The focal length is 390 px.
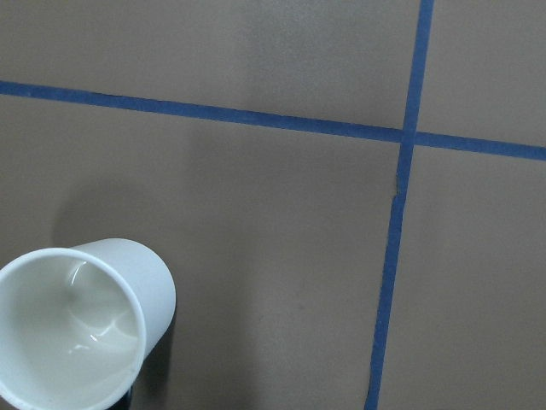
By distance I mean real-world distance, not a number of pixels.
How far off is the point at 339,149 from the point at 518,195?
0.14 meters

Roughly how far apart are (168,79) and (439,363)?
301mm

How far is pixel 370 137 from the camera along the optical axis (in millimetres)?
298

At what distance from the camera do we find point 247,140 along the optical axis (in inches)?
11.78

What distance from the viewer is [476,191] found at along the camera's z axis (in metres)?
0.30

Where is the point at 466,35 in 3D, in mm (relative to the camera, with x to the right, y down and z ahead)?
(144, -126, 295)

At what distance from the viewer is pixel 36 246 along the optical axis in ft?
1.00

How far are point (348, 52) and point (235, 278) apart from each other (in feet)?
0.63

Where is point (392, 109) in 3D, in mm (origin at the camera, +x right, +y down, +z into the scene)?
(90, -71, 298)

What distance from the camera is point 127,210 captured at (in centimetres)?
30.2

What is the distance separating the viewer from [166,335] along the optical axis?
307 mm

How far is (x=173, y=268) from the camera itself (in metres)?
0.30

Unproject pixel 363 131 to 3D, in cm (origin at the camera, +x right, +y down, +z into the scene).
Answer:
(6.7, -5.4, 29.8)

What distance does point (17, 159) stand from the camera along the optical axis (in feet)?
0.99

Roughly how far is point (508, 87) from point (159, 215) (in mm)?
282

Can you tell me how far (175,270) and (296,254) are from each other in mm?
94

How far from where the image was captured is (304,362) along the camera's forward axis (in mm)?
306

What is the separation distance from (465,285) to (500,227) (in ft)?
0.17
